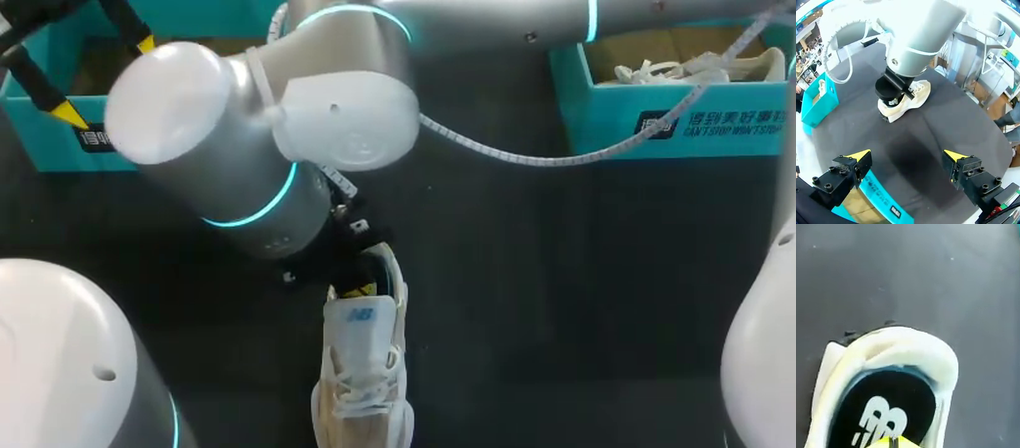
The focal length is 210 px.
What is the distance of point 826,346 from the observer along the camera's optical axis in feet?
0.610

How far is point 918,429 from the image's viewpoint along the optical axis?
11.1 cm

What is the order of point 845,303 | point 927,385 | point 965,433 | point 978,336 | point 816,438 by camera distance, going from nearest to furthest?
point 816,438, point 927,385, point 845,303, point 965,433, point 978,336

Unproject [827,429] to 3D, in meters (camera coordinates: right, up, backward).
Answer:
(-0.042, -0.048, -0.094)

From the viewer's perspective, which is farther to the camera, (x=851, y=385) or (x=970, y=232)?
(x=970, y=232)

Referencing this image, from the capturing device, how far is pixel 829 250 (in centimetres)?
20.8

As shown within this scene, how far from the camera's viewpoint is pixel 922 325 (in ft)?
0.776

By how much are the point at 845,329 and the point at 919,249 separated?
0.487 ft

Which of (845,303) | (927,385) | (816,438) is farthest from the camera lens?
(845,303)

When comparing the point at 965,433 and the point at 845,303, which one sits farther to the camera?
the point at 965,433

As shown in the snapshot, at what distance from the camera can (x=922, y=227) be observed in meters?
0.275

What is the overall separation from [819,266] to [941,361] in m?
0.170

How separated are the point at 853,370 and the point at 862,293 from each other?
132 mm

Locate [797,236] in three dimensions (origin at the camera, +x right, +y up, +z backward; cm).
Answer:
(-12.4, 12.0, -19.4)

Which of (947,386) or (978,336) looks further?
(978,336)

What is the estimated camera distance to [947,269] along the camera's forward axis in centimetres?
27.4

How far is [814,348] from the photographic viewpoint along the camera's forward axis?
0.181 m

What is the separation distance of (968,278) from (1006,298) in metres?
0.088

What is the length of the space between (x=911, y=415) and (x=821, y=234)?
0.719 ft

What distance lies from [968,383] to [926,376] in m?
0.160

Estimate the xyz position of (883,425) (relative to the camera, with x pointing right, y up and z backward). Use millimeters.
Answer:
(-13, -50, -106)

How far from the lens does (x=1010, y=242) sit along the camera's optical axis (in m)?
0.385

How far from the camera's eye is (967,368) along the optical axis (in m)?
0.253
